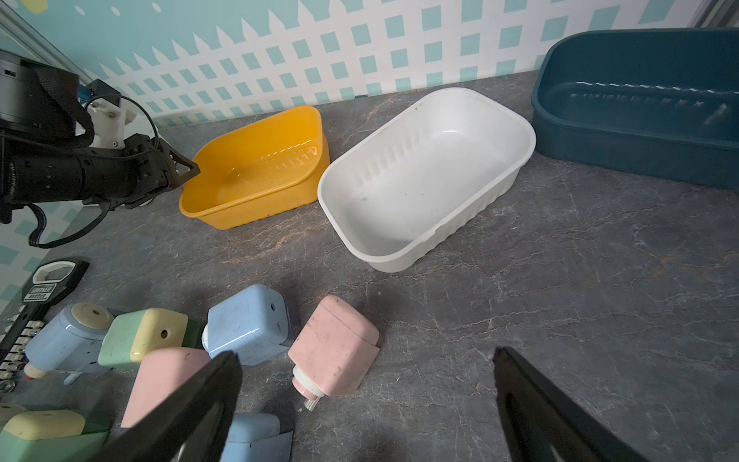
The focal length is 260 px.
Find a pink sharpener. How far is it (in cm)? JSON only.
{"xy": [333, 345], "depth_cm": 22.1}
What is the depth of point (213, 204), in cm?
46.9
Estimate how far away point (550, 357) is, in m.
0.238
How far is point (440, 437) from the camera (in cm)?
23.2
